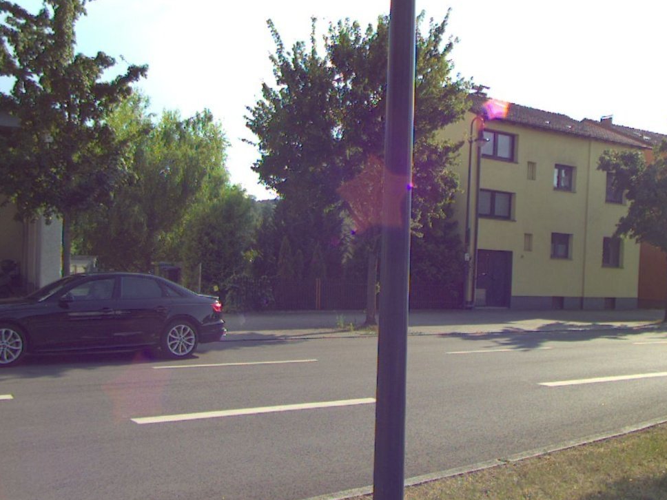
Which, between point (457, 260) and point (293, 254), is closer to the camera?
point (293, 254)

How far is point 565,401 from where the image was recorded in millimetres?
8010

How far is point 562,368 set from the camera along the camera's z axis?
10.9 meters

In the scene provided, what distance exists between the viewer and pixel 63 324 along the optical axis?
1049 cm

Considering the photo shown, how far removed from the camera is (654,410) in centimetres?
766

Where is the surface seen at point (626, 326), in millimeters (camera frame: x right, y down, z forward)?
(8731, 2206, 20859)

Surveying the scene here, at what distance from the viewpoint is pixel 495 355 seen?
1258 cm

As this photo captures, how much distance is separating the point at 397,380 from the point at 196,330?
400cm

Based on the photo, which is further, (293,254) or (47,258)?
(293,254)

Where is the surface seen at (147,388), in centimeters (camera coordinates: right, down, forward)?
(-229, 163, 814)

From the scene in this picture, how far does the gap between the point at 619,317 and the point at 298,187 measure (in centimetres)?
1357

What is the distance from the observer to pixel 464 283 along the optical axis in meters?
25.9

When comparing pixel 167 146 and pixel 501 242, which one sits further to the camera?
pixel 167 146

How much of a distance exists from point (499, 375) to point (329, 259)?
1836 centimetres

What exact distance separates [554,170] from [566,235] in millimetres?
2694

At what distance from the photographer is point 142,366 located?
9.72 metres

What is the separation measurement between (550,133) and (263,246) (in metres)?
12.6

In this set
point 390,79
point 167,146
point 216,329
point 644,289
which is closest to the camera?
point 390,79

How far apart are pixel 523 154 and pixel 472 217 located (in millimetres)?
3771

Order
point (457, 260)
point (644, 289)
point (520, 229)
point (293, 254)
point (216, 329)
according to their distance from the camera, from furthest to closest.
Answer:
point (644, 289) → point (520, 229) → point (457, 260) → point (293, 254) → point (216, 329)

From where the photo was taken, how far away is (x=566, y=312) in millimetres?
25050

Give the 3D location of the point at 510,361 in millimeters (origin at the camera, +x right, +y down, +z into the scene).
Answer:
(2975, 1818, 11629)

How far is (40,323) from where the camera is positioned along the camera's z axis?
1005cm
